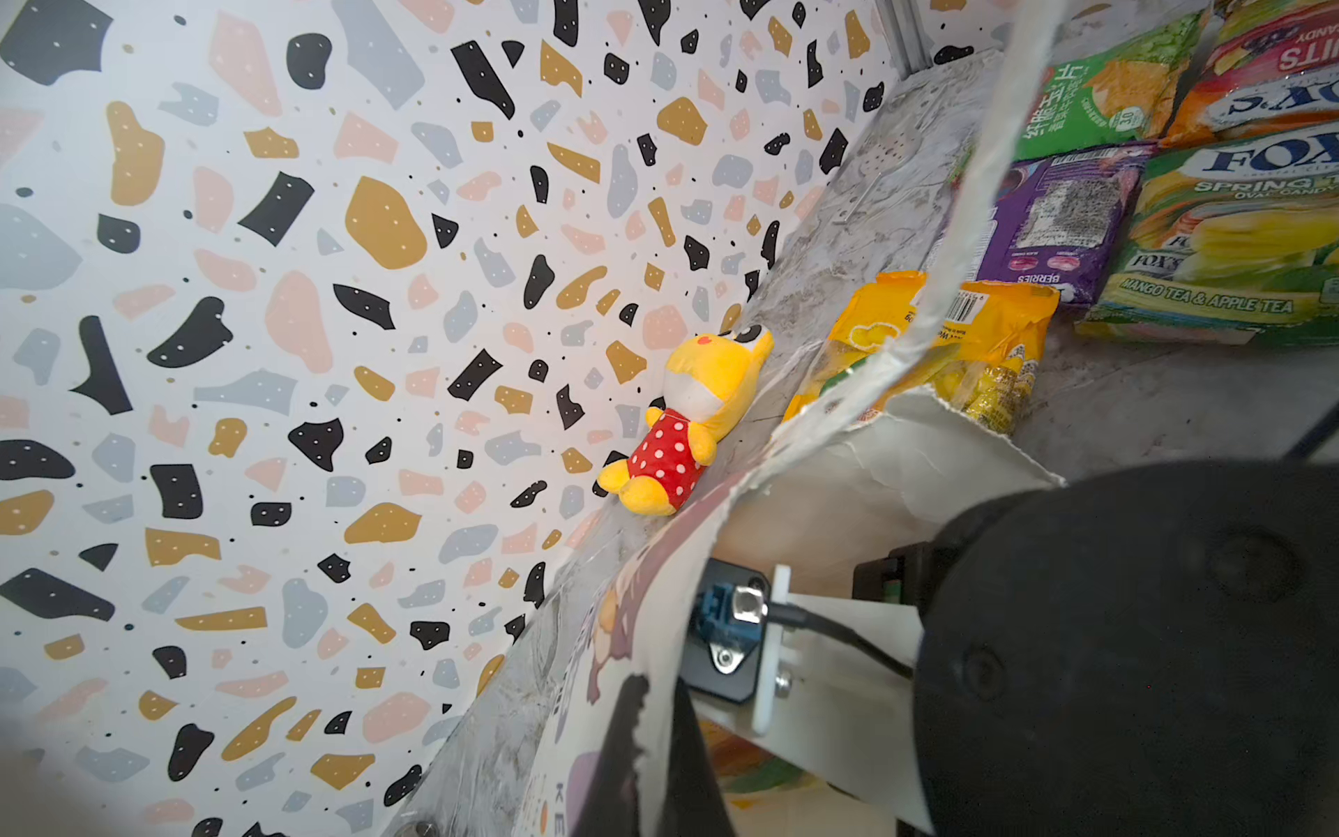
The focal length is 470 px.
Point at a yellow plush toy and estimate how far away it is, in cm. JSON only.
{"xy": [713, 367], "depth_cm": 42.8}
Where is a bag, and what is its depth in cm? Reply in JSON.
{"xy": [1188, 289], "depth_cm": 26.1}
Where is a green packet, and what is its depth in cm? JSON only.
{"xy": [1104, 102], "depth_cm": 36.4}
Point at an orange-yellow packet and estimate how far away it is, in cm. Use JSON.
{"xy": [978, 364], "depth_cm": 29.6}
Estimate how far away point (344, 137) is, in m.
0.37
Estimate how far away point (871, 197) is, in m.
0.53
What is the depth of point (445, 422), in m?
0.46
